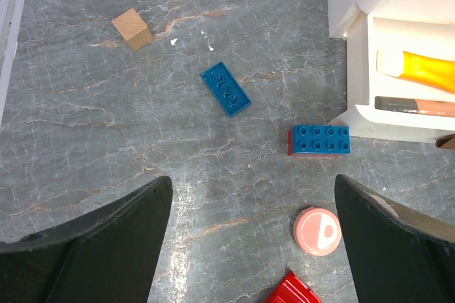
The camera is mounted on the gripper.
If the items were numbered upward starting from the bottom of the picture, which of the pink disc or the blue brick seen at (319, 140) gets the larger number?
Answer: the blue brick
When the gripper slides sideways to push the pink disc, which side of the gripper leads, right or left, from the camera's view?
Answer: right
